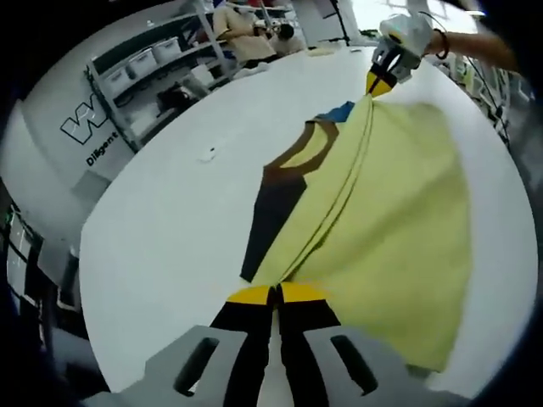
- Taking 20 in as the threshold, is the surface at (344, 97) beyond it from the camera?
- no
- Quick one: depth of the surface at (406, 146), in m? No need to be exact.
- 0.17 m
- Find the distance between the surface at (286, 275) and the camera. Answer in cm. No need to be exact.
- 12 cm
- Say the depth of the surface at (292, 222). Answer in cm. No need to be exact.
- 15 cm
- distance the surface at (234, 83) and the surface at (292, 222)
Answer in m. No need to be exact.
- 0.95 m
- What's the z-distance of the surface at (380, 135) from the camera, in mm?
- 197 mm
